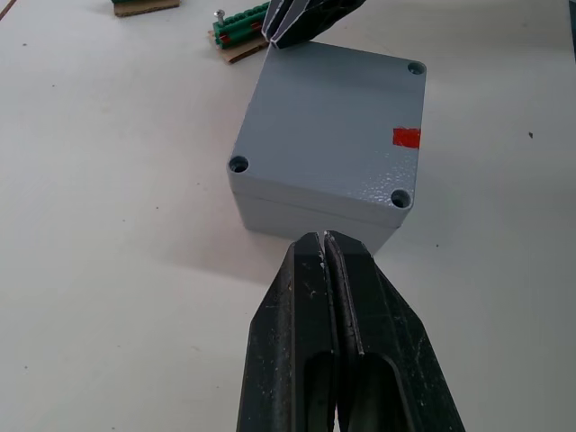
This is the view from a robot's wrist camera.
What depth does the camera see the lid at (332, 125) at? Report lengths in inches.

The camera is 5.6 inches from the lid at (332, 125).

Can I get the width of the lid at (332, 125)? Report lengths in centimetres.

7.0 centimetres

